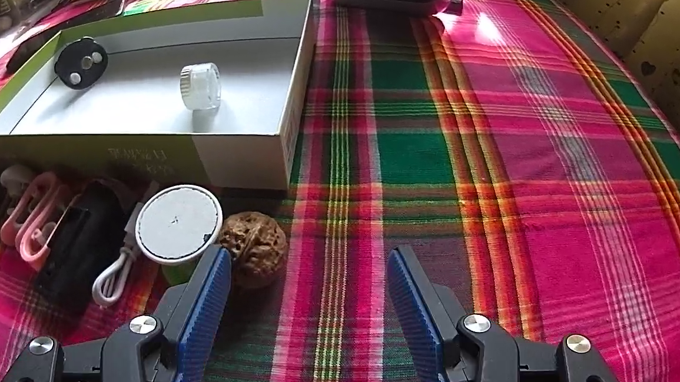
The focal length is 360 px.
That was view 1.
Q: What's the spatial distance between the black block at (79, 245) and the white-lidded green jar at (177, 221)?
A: 5.4 cm
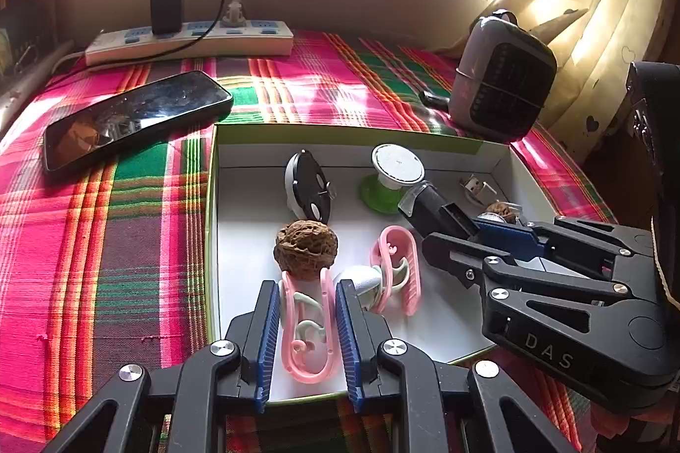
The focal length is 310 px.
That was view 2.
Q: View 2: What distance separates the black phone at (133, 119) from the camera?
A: 20.0 cm
